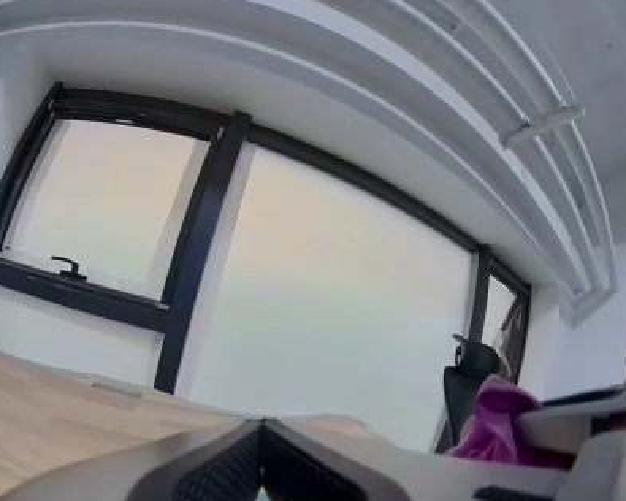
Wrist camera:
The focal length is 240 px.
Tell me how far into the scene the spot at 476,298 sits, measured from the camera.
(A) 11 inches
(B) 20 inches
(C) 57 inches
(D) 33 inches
(C) 57 inches
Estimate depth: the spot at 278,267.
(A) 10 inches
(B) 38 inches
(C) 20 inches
(B) 38 inches
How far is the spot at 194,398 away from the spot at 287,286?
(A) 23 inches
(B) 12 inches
(A) 23 inches
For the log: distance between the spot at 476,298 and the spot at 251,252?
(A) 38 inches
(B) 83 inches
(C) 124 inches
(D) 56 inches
(D) 56 inches
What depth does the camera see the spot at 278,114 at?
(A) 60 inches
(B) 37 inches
(B) 37 inches
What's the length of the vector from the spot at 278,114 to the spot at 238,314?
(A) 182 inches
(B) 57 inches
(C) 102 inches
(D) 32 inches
(D) 32 inches
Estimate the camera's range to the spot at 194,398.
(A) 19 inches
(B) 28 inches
(B) 28 inches
